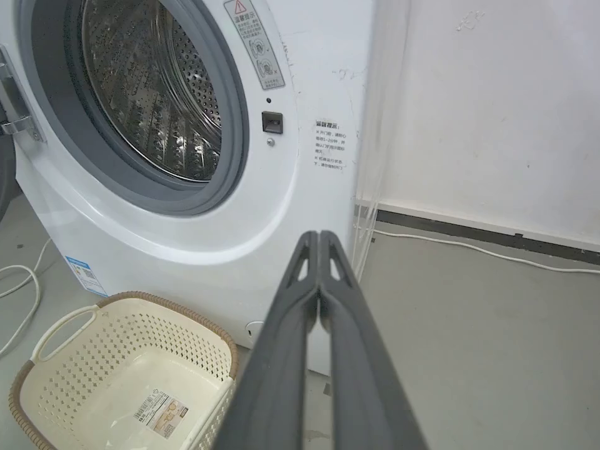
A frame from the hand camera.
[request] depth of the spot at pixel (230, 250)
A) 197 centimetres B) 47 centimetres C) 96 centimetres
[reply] B)
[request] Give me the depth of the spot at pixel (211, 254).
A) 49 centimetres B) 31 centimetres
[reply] A)
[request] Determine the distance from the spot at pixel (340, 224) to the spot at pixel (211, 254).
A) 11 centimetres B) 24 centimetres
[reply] B)
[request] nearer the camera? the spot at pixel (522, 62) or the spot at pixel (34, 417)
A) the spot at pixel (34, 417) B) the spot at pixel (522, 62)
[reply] A)
